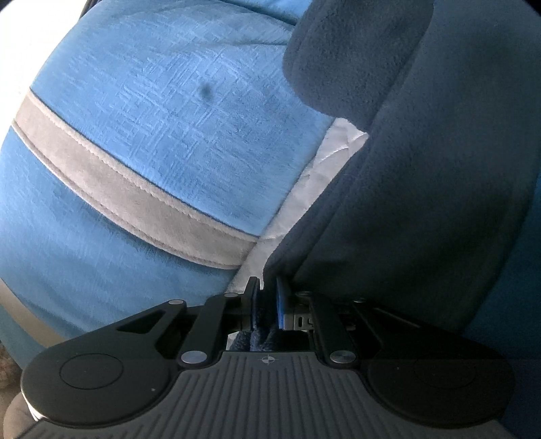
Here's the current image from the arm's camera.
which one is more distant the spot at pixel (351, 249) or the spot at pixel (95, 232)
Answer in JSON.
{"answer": "spot at pixel (95, 232)"}
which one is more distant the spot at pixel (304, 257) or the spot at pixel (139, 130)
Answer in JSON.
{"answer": "spot at pixel (139, 130)"}
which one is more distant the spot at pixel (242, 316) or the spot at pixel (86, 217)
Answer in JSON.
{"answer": "spot at pixel (86, 217)"}
